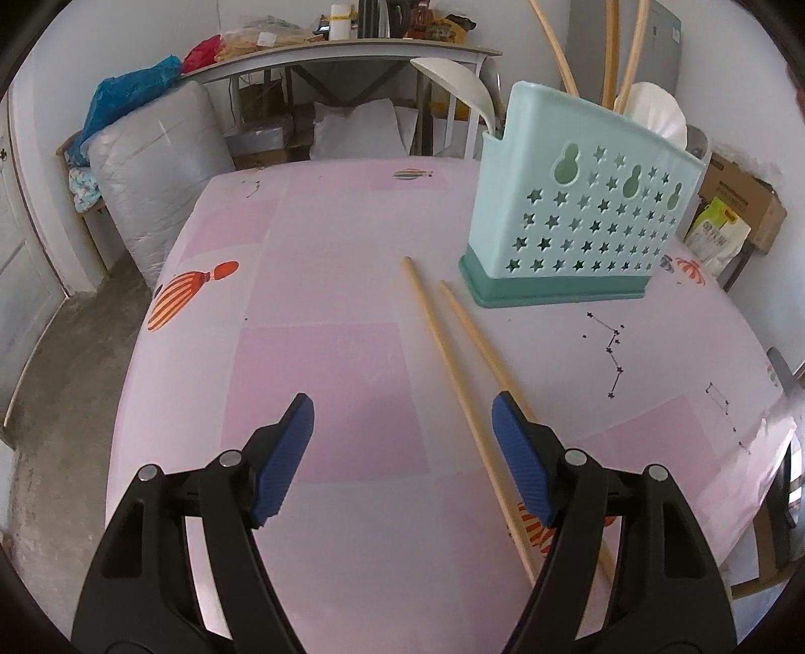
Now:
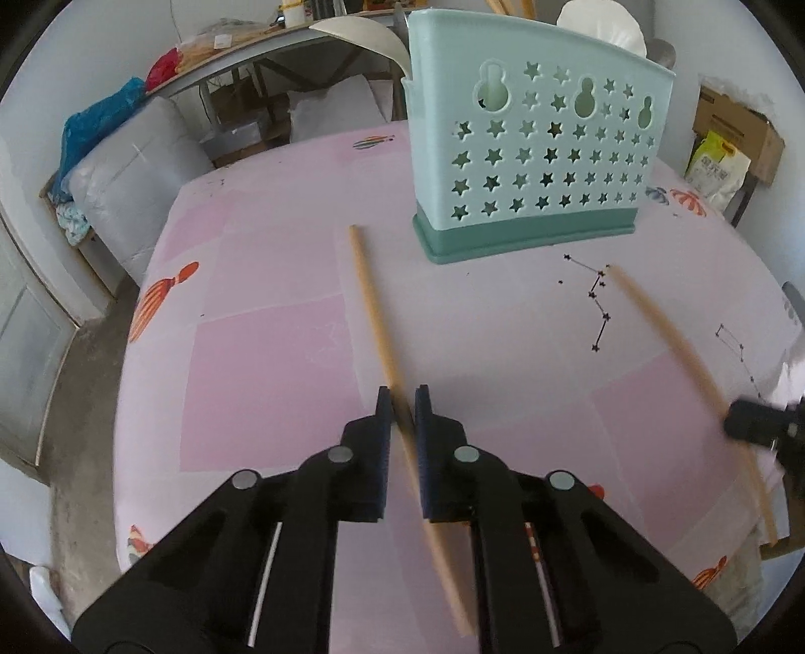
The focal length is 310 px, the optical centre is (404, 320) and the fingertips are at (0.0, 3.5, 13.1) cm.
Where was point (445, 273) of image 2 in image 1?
[490, 317]
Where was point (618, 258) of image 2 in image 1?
[630, 319]
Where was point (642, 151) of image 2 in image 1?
[664, 229]
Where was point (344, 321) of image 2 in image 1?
[400, 348]
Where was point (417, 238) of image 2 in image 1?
[463, 279]
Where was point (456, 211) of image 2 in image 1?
[510, 264]
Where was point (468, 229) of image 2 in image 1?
[515, 280]
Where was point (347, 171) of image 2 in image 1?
[388, 200]
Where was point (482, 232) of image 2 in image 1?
[525, 284]
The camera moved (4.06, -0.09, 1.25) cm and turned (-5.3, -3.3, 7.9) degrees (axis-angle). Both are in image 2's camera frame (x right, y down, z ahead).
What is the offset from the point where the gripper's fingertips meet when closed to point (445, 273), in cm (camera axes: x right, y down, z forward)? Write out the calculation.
Match in image 1: (490, 317)
Lens distortion: small
Corrected for the turn = (490, 317) rotated by (5.3, 3.3, -7.9) degrees = (507, 275)
Shift in x = 507 - 445 = 62 px
Pixels from centre = 507 - 404 = 103 px
Depth = (focal length * move right - pixels from centre * move ahead) / shift = (310 * 4.06 - 103 * 1.25) / 62 = (1258.6 - 128.75) / 62 = 1129.85 / 62 = 18.2 cm
Right of the camera = (x - centre x) * depth / focal length = (445 - 404) * 18.2 / 310 = 2.4 cm
Down from the camera = (y - centre y) * depth / focal length = (273 - 320) * 18.2 / 310 = -2.8 cm
From the fingertips = (right, down, depth) - fingertips = (2.4, -2.8, 18.2) - (0.0, 3.5, 13.1) = (2.4, -6.3, 5.1) cm
Between the fingers? no
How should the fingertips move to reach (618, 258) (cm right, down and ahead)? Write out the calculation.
Match in image 1: (630, 319)
Lens distortion: too large to triangulate
Depth by eye ≈ 17.7 cm
Right of the camera ≈ 15.1 cm
Down from the camera ≈ -4.4 cm
From the fingertips = (right, down, depth) - fingertips = (15.1, -4.4, 17.7) - (0.0, 3.5, 13.1) = (15.1, -7.9, 4.6) cm
Between the fingers? no
